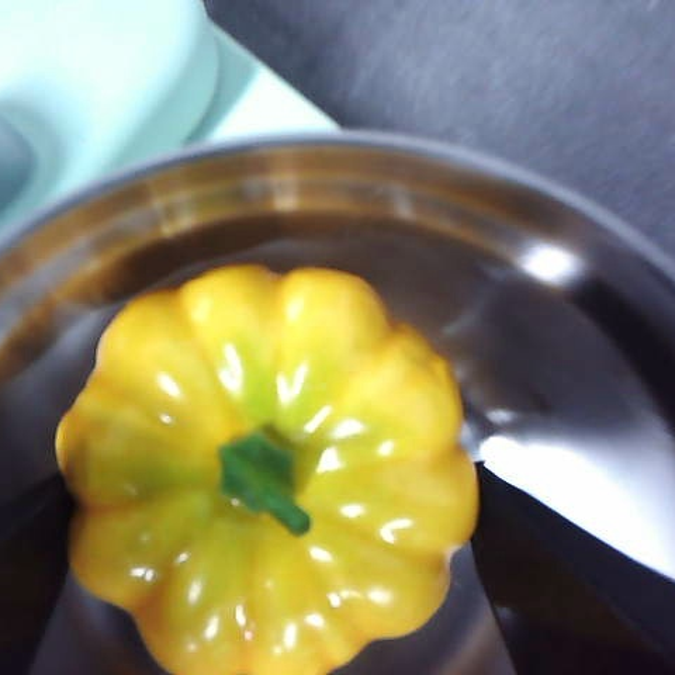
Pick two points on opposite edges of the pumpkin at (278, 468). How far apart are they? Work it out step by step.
Physical size ≈ 6.6 cm
Edge pixels: (73, 493), (459, 446)
Apparent size = sqrt((459 - 73)^2 + (493 - 446)^2) = 389 px
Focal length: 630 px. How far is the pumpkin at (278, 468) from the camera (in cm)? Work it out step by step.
Depth = focal length * physical size / apparent size = 630 * 6.6 / 389 = 10.7 cm
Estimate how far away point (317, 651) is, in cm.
9.7
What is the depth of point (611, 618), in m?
0.075
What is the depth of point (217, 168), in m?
0.112
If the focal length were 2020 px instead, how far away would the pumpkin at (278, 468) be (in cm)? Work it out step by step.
Depth = focal length * physical size / apparent size = 2020 * 6.6 / 389 = 34.3 cm
